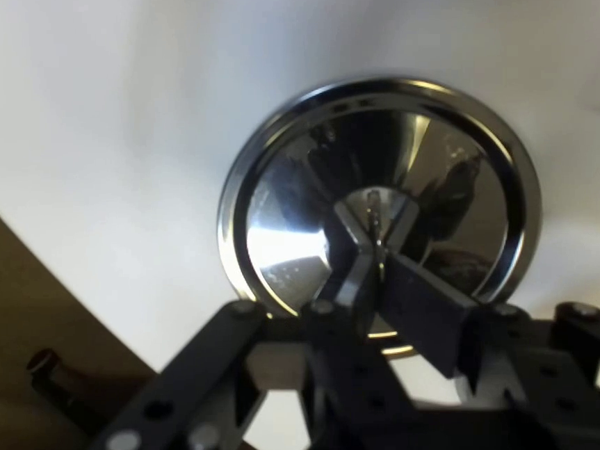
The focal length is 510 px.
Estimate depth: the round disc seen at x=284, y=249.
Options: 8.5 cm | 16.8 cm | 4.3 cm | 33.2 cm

16.8 cm

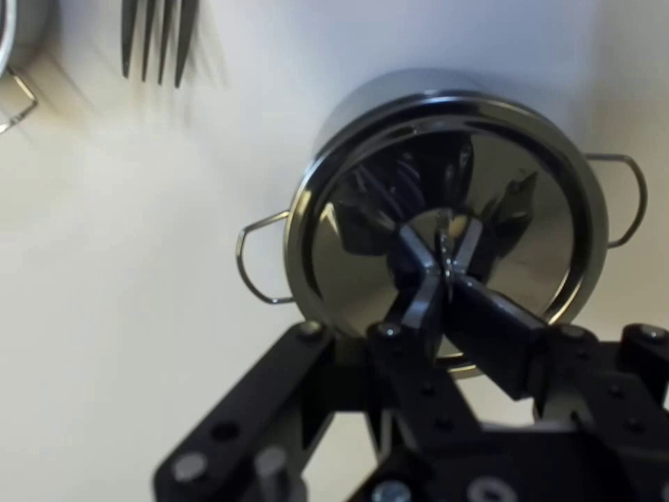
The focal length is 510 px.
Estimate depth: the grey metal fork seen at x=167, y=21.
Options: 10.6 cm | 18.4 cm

18.4 cm

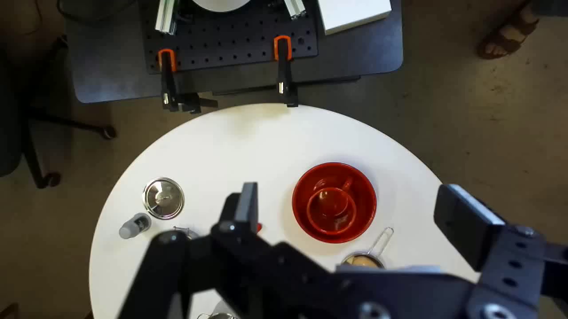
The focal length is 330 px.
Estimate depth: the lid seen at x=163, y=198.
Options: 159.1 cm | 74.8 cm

74.8 cm

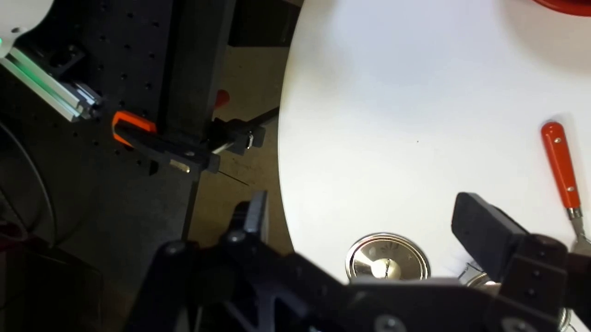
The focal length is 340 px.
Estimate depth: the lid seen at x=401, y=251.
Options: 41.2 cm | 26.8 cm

41.2 cm

